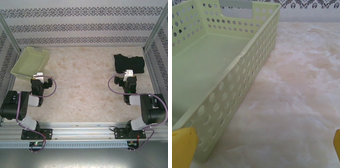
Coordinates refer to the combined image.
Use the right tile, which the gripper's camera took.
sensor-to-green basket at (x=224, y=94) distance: 13.7 centimetres
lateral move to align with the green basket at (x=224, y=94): left: 4.0 centimetres
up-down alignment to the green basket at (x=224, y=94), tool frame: up: 0.4 centimetres
